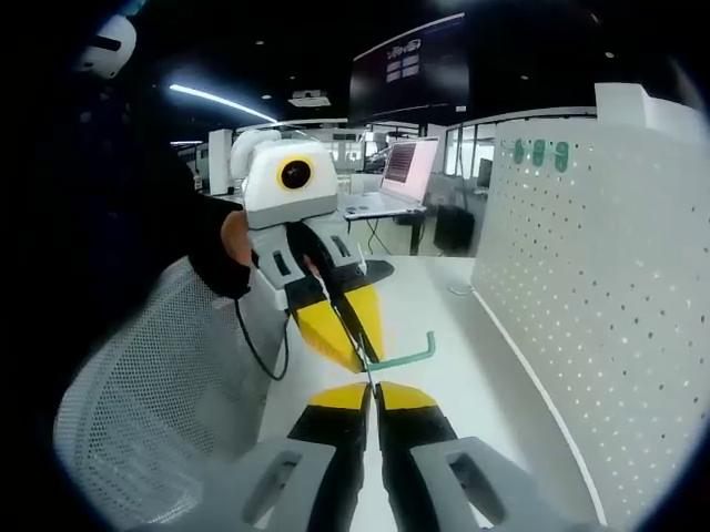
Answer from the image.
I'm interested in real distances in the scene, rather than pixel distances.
spatial distance the spot at x=494, y=413 to the spot at x=421, y=349: 15.3 centimetres
farther object (the spot at x=265, y=190 | the spot at x=391, y=74): The spot at x=391, y=74
depth of the spot at x=421, y=349: 34.5 centimetres
est. distance the spot at x=265, y=190 to the spot at x=208, y=439: 25.5 centimetres
the spot at x=499, y=364 depth: 30.9 centimetres
camera range to the spot at x=208, y=439: 15.7 centimetres
the spot at x=391, y=74 to the spot at x=276, y=449 dist: 90.3 centimetres
